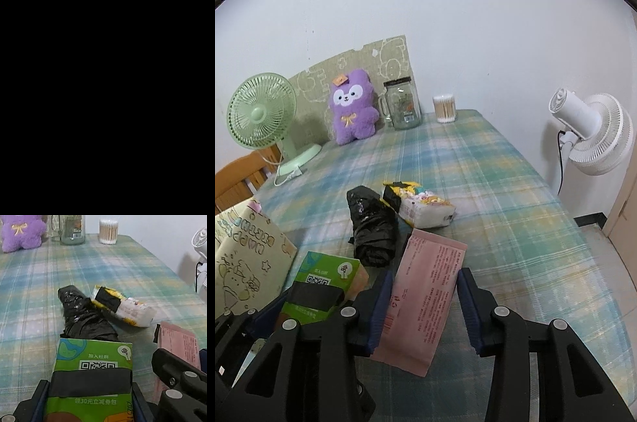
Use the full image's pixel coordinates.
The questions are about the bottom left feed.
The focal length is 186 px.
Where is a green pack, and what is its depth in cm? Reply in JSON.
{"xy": [92, 394], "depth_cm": 10.0}
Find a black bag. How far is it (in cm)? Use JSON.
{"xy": [82, 316], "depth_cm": 20.4}
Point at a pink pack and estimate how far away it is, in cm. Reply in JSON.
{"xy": [178, 343], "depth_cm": 14.1}
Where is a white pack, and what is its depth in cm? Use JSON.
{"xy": [126, 310], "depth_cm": 20.2}
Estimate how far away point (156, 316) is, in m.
0.249
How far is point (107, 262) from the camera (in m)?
0.383
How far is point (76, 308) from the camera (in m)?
0.205
